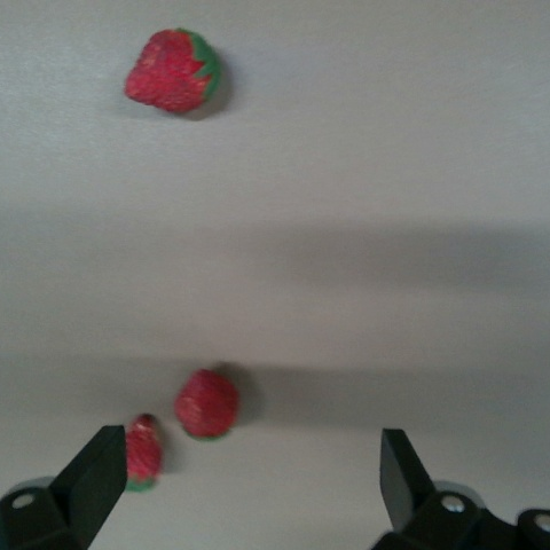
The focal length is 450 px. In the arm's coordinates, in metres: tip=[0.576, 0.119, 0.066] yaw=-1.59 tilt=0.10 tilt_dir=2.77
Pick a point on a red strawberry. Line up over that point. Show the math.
Red strawberry: at (175, 73)
Spot straight below the gripper: (269, 363)
Gap right in the picture: about -0.033 m
Gap up in the picture: about 0.135 m
Picture right, in the arm's axes = (cos(yaw), sin(yaw)) = (cos(-1.59), sin(-1.59)) = (-0.019, -1.000)
Picture up, in the arm's axes = (-sin(yaw), cos(yaw)) = (1.000, -0.019)
Move = gap right * picture right + gap up * picture up = -0.033 * (-0.019, -1.000) + 0.135 * (1.000, -0.019) = (0.136, 0.030) m
Goal = tip + move = (0.576, 0.119) + (0.136, 0.030) = (0.712, 0.149) m
Distance to move = sqrt(0.136^2 + 0.030^2) = 0.139 m
Already lined up (within 0.02 m)? 0.139 >= 0.02, so no
